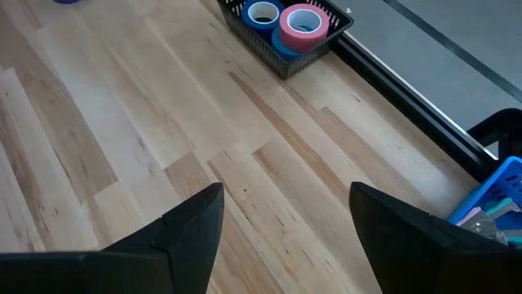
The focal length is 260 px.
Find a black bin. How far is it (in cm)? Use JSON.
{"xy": [283, 68], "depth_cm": 32.2}
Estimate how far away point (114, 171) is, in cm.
29.4
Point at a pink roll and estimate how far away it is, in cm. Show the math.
Pixel: (303, 20)
Edges: (280, 28), (328, 28)
Apparent span = 328 − 280 = 48 px
Real span ≈ 5.8 cm
Distance from the camera = focal length × real span ÷ apparent span = 260 × 5.8 ÷ 48 = 31.4 cm
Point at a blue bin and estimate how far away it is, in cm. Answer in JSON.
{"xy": [501, 187], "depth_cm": 26.6}
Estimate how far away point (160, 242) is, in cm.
6.1
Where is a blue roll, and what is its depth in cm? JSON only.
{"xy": [254, 11], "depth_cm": 36.7}
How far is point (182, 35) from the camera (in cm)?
37.9
